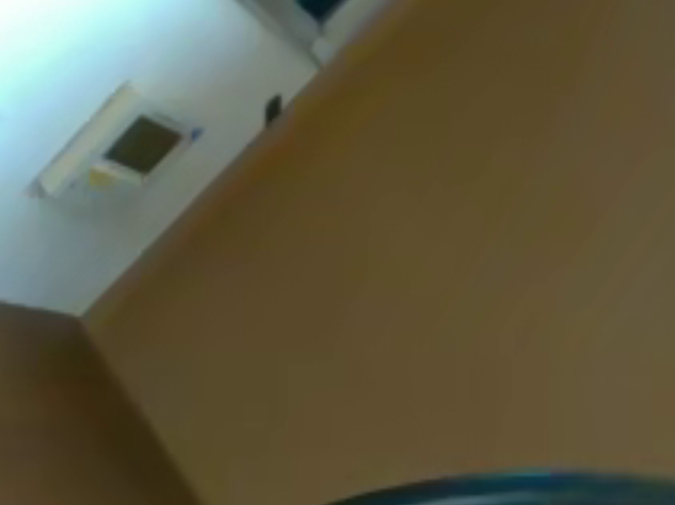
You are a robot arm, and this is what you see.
Given 48 centimetres, is point (596, 158) nearer the camera than that? nope
Does the gap between the lens and point (446, 324) exceed 50 centimetres? yep
Between point (596, 158) and point (446, 324), what's the distance? Roughly is fine. Spell it out. nineteen centimetres
